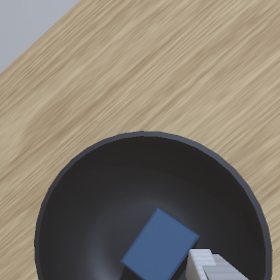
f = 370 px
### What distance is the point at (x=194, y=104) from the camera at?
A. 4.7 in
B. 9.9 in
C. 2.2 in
B.

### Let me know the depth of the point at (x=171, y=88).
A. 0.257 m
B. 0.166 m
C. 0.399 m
A.

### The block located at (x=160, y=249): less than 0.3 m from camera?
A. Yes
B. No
A.

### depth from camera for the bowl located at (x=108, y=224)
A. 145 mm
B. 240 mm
B.

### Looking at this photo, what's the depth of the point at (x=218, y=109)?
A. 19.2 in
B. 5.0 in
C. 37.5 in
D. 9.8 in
D.

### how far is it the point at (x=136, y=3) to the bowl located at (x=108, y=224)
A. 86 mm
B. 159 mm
B.

